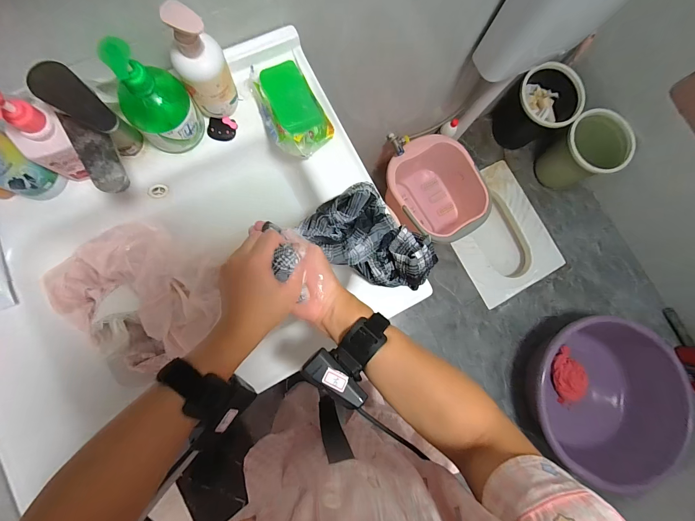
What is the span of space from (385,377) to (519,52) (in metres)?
0.91

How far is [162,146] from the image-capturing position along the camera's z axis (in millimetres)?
439

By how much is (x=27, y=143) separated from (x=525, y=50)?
1.01m

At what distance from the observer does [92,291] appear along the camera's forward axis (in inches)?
18.69

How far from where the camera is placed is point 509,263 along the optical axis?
1467 millimetres

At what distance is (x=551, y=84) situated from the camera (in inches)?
51.72

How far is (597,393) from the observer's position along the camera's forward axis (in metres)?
1.34

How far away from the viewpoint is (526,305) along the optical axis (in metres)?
1.32

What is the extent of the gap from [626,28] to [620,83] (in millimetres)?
199

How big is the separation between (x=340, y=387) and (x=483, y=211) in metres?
1.07

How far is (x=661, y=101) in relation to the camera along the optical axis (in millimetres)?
1206

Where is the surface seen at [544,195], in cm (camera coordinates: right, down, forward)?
(95.3, -31.5, 150.3)

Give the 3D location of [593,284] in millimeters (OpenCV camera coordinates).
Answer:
(1092, 105, 1379)

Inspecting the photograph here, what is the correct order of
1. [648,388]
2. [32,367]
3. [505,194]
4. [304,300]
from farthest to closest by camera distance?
[505,194], [648,388], [32,367], [304,300]

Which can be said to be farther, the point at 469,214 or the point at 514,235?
the point at 514,235

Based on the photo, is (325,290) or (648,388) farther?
(648,388)

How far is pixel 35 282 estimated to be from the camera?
0.44 metres

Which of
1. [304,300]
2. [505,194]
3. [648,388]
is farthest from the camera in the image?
[505,194]

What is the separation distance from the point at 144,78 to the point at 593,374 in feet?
5.80

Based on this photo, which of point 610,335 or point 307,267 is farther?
point 610,335

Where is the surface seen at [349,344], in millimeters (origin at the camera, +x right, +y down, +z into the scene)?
(2, 87, 319)

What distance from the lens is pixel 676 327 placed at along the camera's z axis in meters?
1.32
